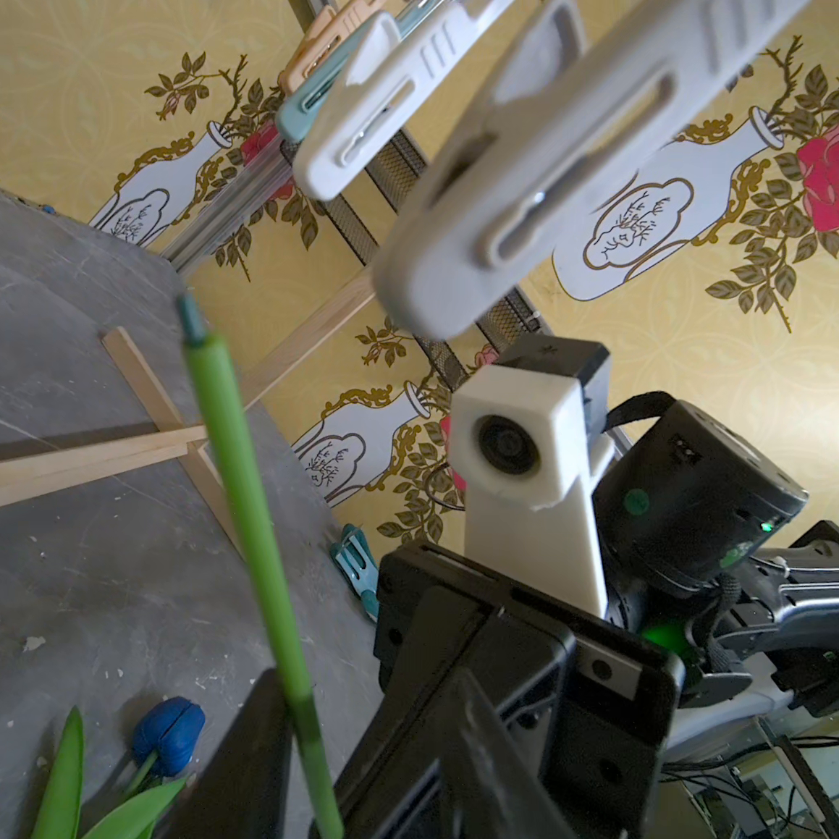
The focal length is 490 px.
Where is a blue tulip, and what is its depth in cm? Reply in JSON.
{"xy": [168, 731], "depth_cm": 28.3}
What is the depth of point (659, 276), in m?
0.700
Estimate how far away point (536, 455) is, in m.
0.130
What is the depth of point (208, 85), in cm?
61.0
